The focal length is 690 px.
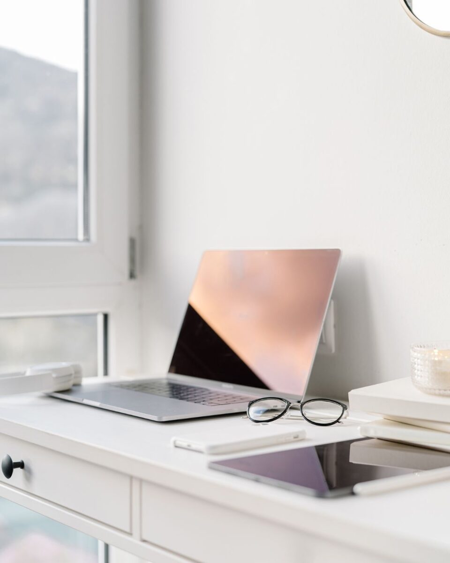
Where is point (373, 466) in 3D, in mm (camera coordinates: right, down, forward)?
(161, 199, 749)

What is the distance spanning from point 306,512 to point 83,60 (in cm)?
128

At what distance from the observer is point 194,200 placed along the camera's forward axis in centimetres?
154

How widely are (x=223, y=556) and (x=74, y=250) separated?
0.98 metres

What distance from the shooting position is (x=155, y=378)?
56.1 inches

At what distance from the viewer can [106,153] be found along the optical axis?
1614 millimetres

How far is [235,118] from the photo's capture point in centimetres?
144

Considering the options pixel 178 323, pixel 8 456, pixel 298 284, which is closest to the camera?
pixel 8 456

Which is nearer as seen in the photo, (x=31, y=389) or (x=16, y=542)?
(x=31, y=389)

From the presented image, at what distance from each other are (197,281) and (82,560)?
67 centimetres

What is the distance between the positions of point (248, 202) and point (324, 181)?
0.68 ft

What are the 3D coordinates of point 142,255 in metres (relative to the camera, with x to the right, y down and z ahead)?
(-0.20, -0.06, 1.69)

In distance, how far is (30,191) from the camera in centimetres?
154

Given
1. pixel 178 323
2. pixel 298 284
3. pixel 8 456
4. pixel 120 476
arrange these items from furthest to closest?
pixel 178 323 → pixel 298 284 → pixel 8 456 → pixel 120 476

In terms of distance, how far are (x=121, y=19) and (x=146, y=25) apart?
0.06 m

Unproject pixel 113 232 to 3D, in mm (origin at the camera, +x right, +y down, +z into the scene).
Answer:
(-262, -116, 1628)

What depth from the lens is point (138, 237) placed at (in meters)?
1.69

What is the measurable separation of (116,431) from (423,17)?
79 cm

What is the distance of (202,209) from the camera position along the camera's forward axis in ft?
4.99

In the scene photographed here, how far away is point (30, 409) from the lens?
3.65ft

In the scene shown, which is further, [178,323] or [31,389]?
[178,323]

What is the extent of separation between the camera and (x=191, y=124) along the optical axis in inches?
60.9
